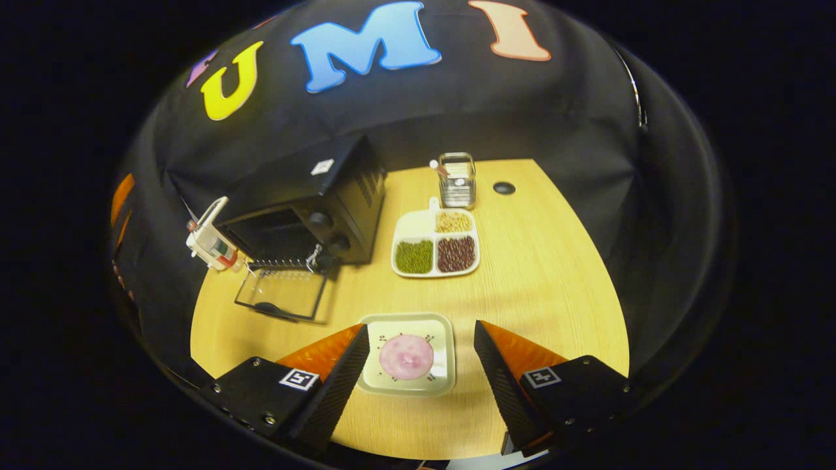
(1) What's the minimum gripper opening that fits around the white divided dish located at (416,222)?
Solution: 159 millimetres
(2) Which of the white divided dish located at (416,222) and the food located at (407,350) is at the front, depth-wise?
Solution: the food
